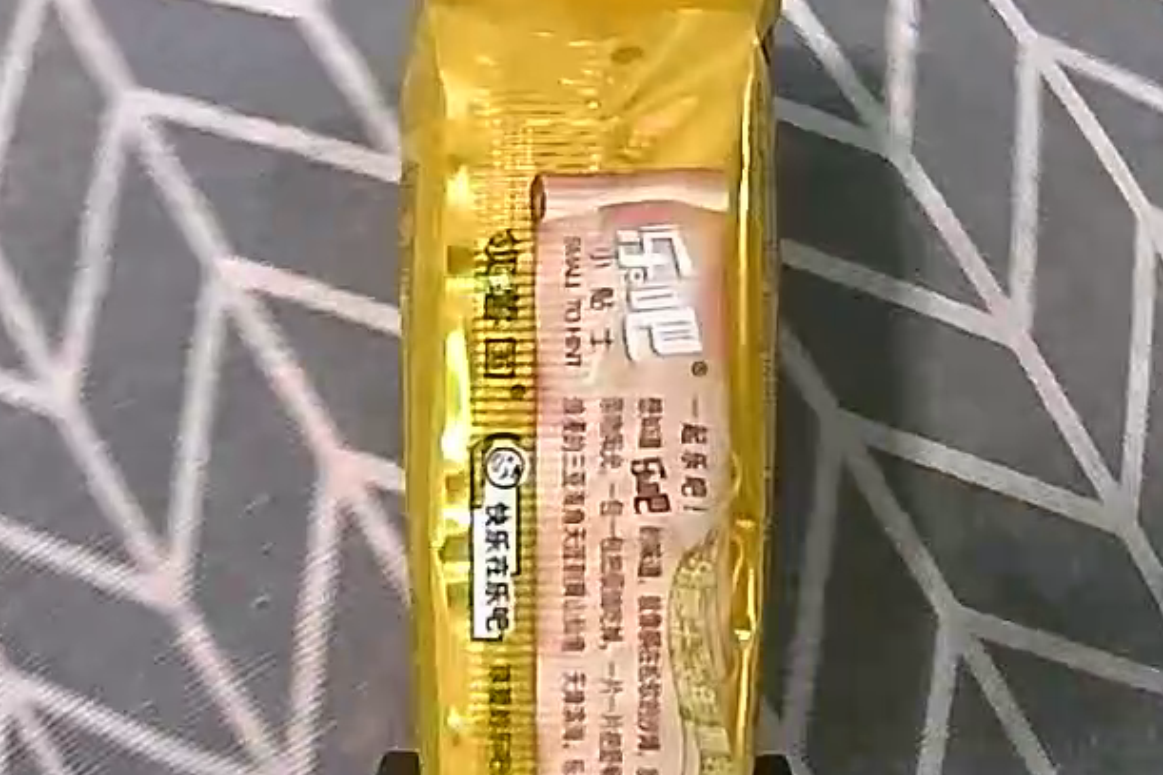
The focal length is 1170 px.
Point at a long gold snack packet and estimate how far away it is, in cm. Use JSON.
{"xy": [585, 99], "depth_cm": 9.2}
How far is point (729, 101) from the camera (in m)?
0.092
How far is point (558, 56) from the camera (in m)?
0.092
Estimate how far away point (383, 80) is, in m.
0.142
